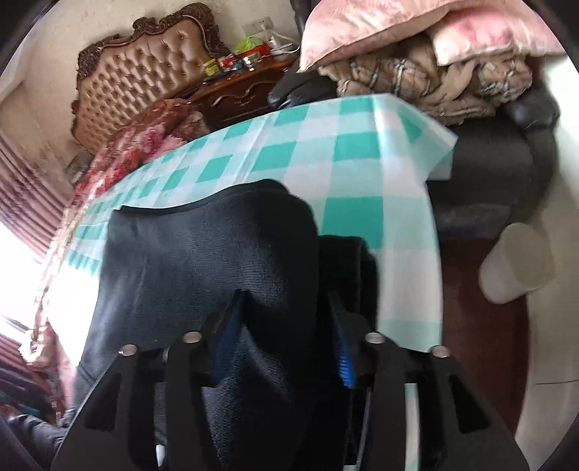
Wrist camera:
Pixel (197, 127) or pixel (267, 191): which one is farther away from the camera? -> pixel (197, 127)
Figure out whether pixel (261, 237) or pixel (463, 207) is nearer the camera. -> pixel (261, 237)
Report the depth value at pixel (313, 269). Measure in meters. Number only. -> 0.108
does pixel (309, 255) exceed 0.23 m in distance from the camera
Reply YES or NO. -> NO
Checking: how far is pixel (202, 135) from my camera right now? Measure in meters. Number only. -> 1.069
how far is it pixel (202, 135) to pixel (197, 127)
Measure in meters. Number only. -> 0.056
